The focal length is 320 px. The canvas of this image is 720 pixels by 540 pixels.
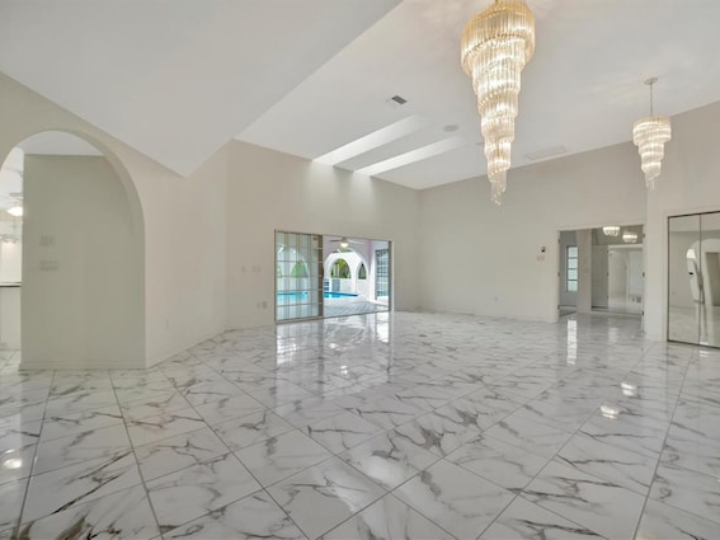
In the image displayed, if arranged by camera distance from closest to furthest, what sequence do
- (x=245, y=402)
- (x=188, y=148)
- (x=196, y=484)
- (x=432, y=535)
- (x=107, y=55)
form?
(x=432, y=535) < (x=196, y=484) < (x=107, y=55) < (x=245, y=402) < (x=188, y=148)

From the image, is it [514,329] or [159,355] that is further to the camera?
[514,329]

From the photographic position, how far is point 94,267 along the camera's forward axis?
4125 mm

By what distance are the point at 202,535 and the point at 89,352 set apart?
12.2ft

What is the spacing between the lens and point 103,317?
4.14 meters

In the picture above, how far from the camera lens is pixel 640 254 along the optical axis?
1056cm

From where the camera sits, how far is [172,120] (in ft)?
10.4

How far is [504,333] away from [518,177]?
4.16 m

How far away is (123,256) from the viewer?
4.13 meters

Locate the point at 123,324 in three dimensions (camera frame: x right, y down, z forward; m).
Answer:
(-2.92, 0.68, 4.13)

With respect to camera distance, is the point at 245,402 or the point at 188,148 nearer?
the point at 245,402

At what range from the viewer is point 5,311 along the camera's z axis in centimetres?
498

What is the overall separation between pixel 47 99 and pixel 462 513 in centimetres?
430

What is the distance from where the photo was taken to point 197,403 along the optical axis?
118 inches

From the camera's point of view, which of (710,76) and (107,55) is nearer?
(107,55)

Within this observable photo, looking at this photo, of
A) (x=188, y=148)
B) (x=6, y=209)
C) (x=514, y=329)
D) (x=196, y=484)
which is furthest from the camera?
(x=6, y=209)

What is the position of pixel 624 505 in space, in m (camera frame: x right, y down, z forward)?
(1.36, 1.20, 1.59)

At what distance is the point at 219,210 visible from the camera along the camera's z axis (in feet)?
20.3

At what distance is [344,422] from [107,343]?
3380 millimetres

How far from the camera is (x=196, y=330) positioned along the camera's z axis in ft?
17.6

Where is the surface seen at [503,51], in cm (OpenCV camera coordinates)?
(128, -193, 280)

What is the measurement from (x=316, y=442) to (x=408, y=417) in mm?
798

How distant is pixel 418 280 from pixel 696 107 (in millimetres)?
7024
